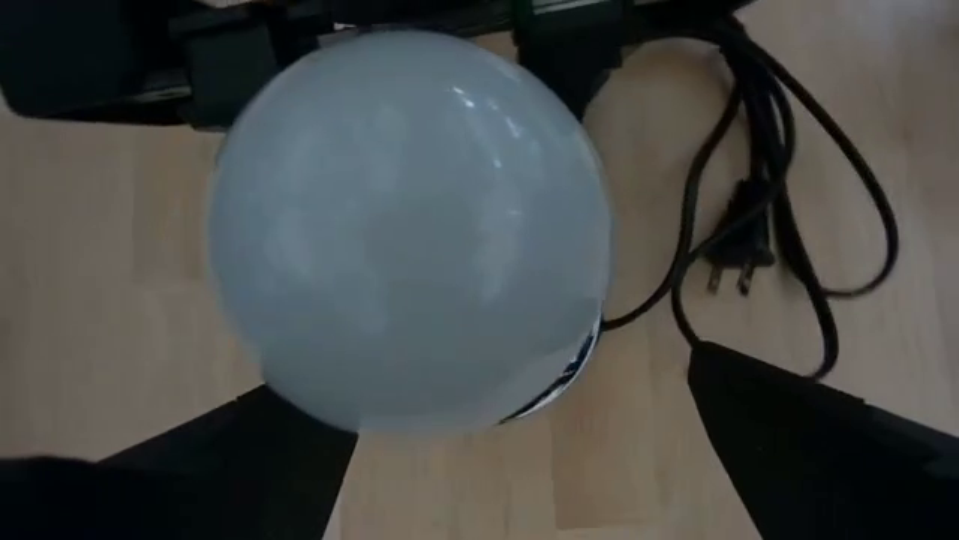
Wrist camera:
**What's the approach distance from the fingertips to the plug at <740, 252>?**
103 millimetres

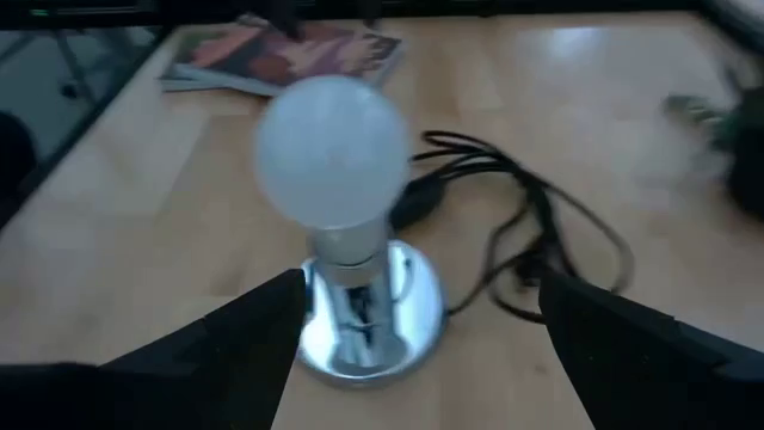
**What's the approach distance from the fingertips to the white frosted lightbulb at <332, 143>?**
41 millimetres

